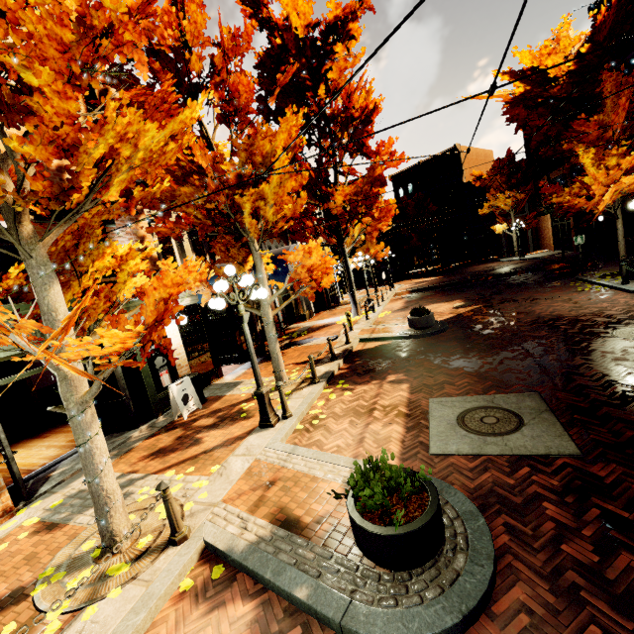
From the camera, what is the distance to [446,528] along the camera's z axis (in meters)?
3.64

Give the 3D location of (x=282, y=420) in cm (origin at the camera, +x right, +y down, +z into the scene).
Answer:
(-79, 240, 734)

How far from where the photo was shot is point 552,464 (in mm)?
4422

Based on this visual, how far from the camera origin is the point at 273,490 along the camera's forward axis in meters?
4.99

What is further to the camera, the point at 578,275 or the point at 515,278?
the point at 515,278

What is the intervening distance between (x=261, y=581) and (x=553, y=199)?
17.2 m

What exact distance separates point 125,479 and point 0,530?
1.94 metres

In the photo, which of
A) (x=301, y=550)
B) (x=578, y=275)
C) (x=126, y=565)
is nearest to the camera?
(x=301, y=550)

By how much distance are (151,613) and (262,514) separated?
5.06 feet

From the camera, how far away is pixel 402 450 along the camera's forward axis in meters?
5.48

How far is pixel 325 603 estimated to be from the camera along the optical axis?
3105 millimetres

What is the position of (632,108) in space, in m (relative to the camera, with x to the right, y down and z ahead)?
(11.83, -7.82, 11.88)

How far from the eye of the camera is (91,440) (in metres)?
4.26

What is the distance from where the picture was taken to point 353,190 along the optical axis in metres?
15.9

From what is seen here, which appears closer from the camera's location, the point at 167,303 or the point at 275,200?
the point at 167,303

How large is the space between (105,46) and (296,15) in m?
14.5

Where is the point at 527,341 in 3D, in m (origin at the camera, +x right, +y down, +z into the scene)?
(6.11, 0.70, 9.20)

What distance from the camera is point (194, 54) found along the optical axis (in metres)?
8.06

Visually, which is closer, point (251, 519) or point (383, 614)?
point (383, 614)

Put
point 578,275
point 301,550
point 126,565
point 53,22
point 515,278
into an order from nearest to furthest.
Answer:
point 53,22, point 301,550, point 126,565, point 578,275, point 515,278

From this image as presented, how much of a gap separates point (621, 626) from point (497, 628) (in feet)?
3.09

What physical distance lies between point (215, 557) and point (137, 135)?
5461 mm

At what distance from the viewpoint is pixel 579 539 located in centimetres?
333
